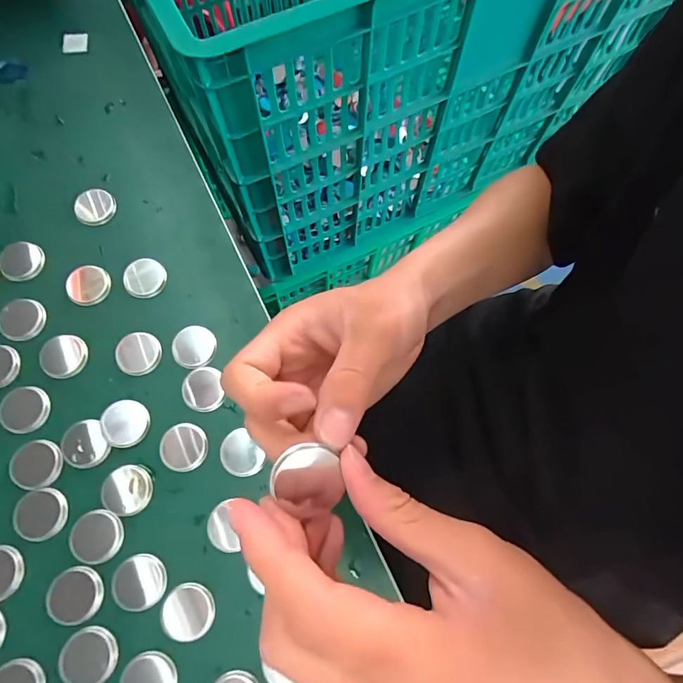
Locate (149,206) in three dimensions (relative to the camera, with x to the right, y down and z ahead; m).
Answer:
(-0.154, -0.108, 0.350)

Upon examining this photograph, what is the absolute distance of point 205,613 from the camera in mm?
266

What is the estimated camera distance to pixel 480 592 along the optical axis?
0.145 meters

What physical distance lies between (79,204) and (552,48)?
550mm

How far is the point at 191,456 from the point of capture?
0.291 m

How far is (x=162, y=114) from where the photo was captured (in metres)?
0.382

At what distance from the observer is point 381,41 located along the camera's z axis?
15.47 inches

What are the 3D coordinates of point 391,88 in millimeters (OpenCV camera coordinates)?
(52, -261, 452)

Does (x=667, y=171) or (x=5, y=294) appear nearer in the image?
(x=667, y=171)

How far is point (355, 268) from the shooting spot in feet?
2.631

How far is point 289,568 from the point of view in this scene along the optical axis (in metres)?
0.138

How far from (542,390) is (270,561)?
0.276 m

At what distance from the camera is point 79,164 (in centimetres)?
36.0

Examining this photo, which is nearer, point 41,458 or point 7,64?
point 41,458

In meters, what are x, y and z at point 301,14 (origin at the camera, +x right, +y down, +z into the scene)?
(-0.030, -0.244, 0.326)

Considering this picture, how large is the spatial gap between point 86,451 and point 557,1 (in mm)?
607

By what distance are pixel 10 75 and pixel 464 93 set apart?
1.511 feet

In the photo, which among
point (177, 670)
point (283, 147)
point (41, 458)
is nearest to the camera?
point (177, 670)

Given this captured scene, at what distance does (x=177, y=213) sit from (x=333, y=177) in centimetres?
23.7

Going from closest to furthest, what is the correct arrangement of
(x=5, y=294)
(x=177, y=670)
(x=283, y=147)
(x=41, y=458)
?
(x=177, y=670)
(x=41, y=458)
(x=5, y=294)
(x=283, y=147)

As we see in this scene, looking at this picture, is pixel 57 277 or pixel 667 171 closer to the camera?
pixel 667 171

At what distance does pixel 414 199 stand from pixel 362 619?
646mm

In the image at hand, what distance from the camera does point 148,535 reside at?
0.908 feet
